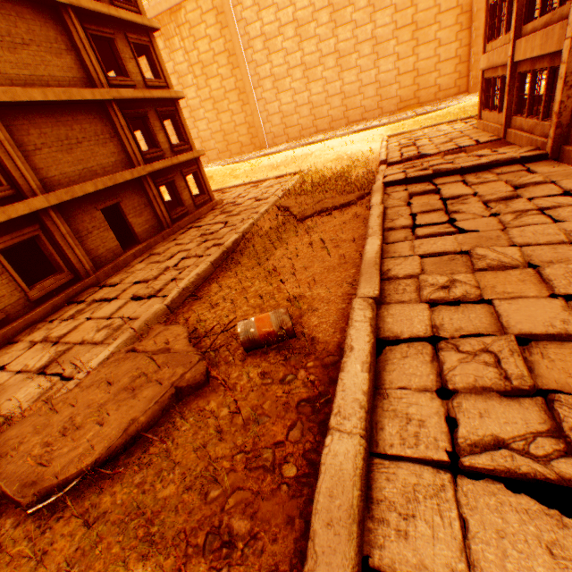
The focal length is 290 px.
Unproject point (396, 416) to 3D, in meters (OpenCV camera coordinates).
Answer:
(1.17, 1.39, 3.04)

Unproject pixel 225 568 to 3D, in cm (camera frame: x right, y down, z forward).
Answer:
(-47, 223, 225)

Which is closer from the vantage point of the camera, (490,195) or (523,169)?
(490,195)

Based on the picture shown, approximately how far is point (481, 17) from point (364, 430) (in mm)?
41060

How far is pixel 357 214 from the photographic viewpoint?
33.3ft

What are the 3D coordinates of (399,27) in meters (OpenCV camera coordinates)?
(11.79, -26.99, 29.83)

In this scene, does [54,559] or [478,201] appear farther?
[478,201]

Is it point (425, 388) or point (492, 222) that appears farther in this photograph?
point (492, 222)

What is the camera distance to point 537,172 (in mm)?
8125

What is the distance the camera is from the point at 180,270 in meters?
10.1

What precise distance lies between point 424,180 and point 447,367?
8912 mm

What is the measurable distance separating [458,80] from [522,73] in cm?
2580

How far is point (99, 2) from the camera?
1233 centimetres

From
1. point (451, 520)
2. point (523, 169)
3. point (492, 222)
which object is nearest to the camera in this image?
point (451, 520)

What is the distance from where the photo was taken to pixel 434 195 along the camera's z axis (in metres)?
8.70

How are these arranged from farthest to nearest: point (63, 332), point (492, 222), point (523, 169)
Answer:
point (523, 169), point (63, 332), point (492, 222)

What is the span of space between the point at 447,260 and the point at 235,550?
537 centimetres

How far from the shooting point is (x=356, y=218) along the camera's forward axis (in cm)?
980

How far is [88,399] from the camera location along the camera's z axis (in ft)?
15.1

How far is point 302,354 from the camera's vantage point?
4414mm

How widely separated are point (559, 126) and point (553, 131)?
17cm

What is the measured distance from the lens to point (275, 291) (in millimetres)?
6770

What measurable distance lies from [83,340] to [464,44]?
41.2 m
